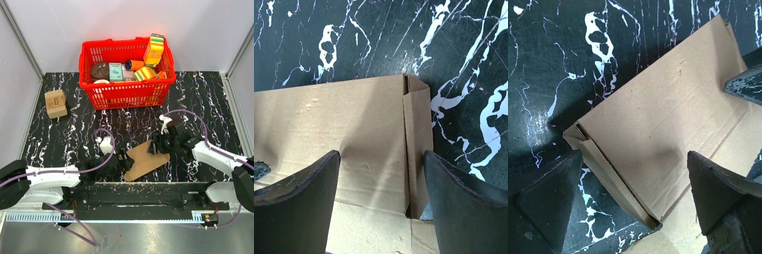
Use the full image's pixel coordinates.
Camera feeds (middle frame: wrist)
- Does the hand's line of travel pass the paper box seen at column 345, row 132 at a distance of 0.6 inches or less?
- Nope.
